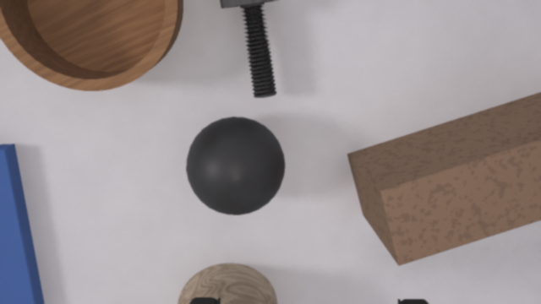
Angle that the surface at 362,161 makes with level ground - 90°
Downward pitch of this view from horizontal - 73°
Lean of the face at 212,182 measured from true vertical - 63°
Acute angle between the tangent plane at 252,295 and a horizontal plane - 90°
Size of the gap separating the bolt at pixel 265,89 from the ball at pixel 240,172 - 1 centimetre
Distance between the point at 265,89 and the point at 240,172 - 4 centimetres
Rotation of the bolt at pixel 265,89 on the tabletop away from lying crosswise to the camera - 82°
